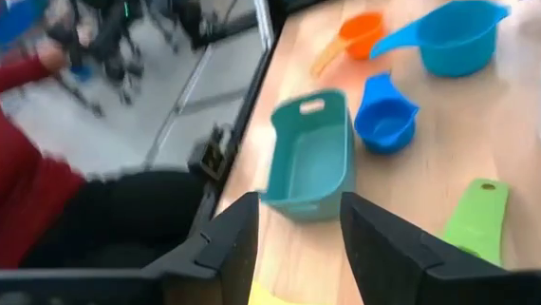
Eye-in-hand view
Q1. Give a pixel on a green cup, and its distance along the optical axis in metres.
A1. [475, 219], 0.250 meters

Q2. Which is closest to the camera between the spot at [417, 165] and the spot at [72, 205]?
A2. spot at [417, 165]

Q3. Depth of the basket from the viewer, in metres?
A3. 0.408

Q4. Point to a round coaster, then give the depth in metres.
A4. not in view

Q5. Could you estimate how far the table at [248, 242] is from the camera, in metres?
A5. 0.079

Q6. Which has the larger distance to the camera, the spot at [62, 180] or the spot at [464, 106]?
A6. spot at [62, 180]

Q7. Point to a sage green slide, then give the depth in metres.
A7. can't see any sage green slide

